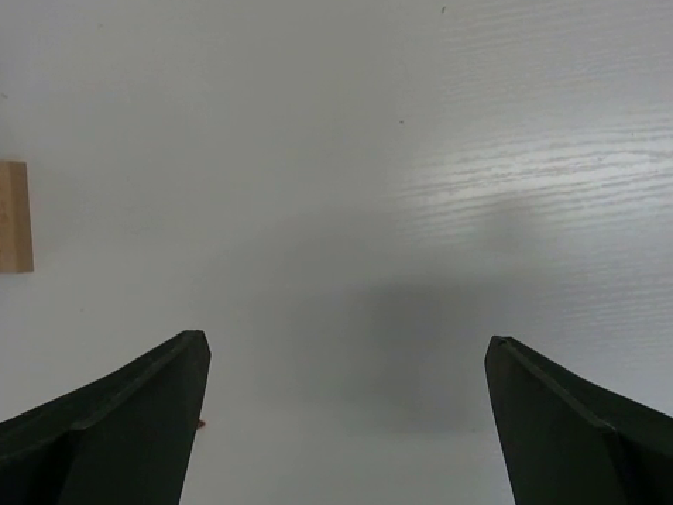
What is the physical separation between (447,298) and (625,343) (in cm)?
9.4

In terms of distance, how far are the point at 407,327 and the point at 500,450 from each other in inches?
3.35

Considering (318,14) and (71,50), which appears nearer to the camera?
(318,14)

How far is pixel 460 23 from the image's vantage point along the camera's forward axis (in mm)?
293

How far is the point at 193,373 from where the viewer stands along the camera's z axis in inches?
5.35

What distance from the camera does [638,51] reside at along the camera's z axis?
26.9cm

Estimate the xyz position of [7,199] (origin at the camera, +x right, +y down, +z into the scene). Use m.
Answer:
(-0.216, -0.035, 0.370)

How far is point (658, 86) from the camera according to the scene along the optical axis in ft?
0.878

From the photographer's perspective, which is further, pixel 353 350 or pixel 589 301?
pixel 353 350

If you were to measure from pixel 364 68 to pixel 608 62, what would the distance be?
12.5 centimetres

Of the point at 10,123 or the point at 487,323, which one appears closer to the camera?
the point at 487,323

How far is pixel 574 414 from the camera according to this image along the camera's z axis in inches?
3.44

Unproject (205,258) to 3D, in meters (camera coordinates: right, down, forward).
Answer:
(-0.081, 0.004, 0.346)

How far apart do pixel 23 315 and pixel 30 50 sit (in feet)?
0.588

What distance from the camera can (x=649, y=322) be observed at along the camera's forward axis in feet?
0.904

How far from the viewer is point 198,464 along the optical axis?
1.177 ft

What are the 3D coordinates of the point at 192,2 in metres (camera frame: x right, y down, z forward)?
(-0.086, -0.149, 0.336)

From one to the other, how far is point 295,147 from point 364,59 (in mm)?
62

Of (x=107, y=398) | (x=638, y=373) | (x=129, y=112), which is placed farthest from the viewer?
(x=129, y=112)

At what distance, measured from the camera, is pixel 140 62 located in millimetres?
349

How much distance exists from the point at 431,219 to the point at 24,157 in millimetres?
277

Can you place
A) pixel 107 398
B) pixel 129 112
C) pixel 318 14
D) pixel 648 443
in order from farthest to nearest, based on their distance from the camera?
pixel 129 112 > pixel 318 14 > pixel 107 398 > pixel 648 443

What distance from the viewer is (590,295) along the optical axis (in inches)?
11.14
